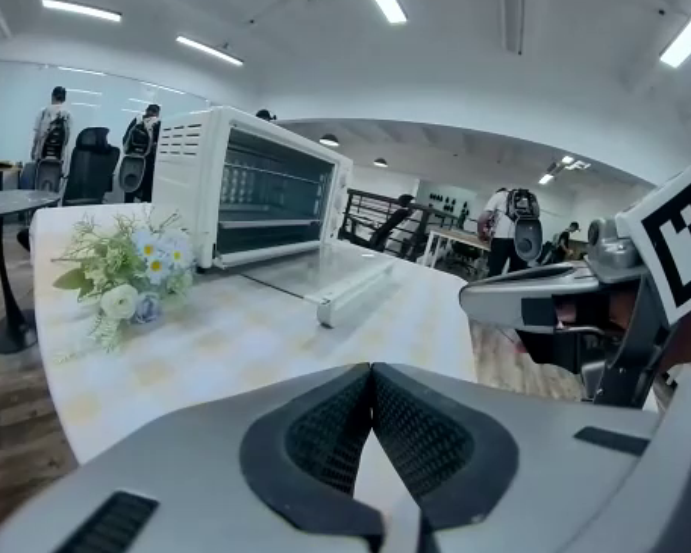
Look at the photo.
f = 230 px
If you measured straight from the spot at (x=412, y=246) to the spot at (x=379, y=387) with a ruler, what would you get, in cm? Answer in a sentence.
The spot at (x=379, y=387) lies at a distance from the spot at (x=412, y=246) of about 346.6 cm.
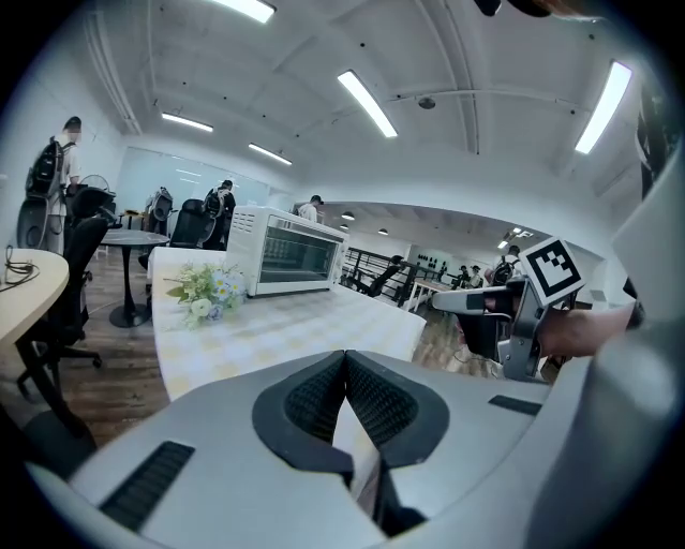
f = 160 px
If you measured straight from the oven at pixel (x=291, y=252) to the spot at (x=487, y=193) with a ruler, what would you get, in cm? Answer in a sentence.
The spot at (x=487, y=193) lies at a distance from the oven at pixel (x=291, y=252) of about 372.2 cm.
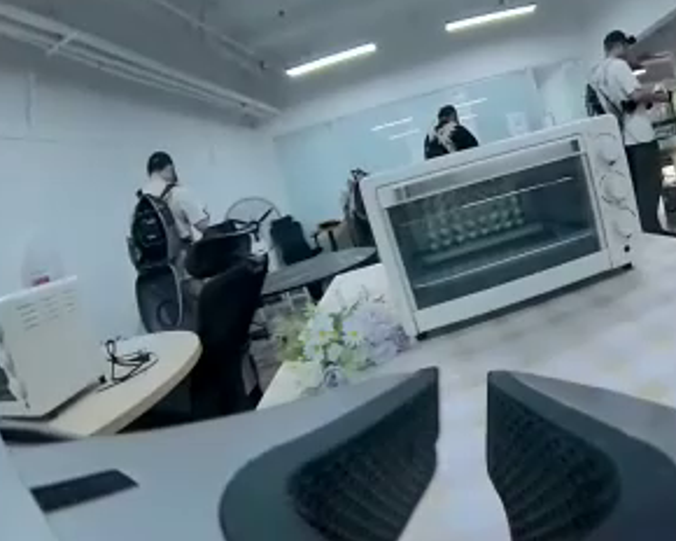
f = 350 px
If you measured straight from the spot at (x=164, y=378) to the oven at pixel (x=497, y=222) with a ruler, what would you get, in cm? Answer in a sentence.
The oven at pixel (x=497, y=222) lies at a distance from the spot at (x=164, y=378) of about 87.9 cm.
